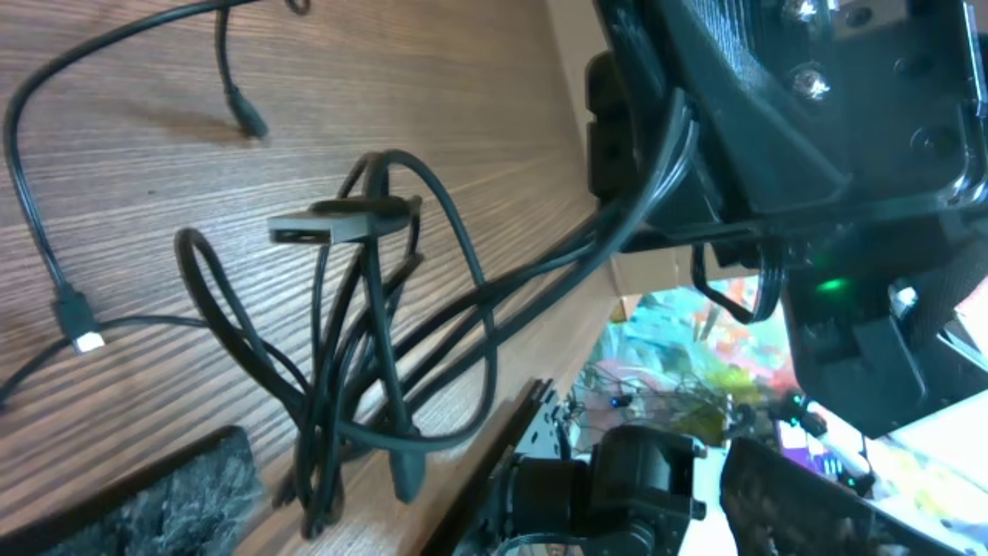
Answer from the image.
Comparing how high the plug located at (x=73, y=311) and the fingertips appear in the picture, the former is higher.
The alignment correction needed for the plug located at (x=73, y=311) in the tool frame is 16.5 centimetres to the left and 2.5 centimetres down.
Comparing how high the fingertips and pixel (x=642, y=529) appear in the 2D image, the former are higher.
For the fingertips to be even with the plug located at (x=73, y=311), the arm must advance 9.8 centimetres.
